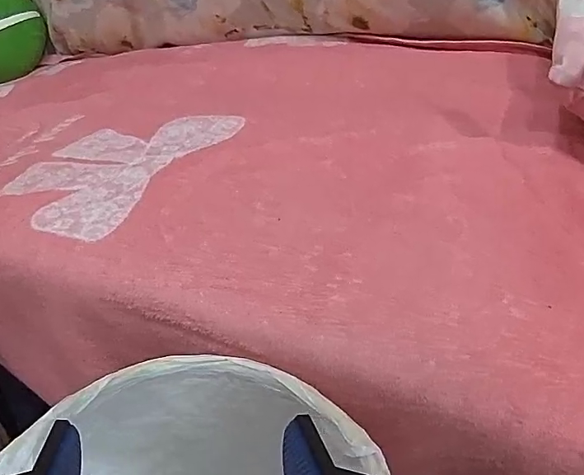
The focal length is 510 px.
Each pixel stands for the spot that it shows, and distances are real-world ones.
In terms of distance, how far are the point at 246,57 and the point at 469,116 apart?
17.06 inches

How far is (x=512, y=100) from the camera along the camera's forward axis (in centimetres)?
58.6

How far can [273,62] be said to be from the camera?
31.42 inches

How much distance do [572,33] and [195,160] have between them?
1.392ft

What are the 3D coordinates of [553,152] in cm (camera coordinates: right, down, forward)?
(27.2, -9.4, 47.5)

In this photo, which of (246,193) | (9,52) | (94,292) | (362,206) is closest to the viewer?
(94,292)

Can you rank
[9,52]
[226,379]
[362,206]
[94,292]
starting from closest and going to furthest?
1. [226,379]
2. [94,292]
3. [362,206]
4. [9,52]

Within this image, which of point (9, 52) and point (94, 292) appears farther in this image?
point (9, 52)

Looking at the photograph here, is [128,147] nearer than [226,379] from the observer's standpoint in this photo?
No

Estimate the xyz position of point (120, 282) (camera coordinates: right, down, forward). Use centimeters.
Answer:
(-13.1, 3.4, 37.7)

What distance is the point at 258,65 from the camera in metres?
0.79

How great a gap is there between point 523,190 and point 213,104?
0.41 meters

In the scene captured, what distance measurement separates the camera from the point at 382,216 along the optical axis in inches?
16.21

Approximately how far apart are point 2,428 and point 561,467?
610mm

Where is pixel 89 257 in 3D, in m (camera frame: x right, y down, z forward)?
(-0.167, 0.015, 0.400)

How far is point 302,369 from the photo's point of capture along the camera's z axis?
0.32m

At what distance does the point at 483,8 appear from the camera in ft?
2.40

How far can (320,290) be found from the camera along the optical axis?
348mm

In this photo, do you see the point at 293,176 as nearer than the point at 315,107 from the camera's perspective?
Yes

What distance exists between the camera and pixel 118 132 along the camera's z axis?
631mm

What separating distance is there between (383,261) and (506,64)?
515 mm

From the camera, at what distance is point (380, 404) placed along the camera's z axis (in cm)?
29.5

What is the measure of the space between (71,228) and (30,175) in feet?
0.57
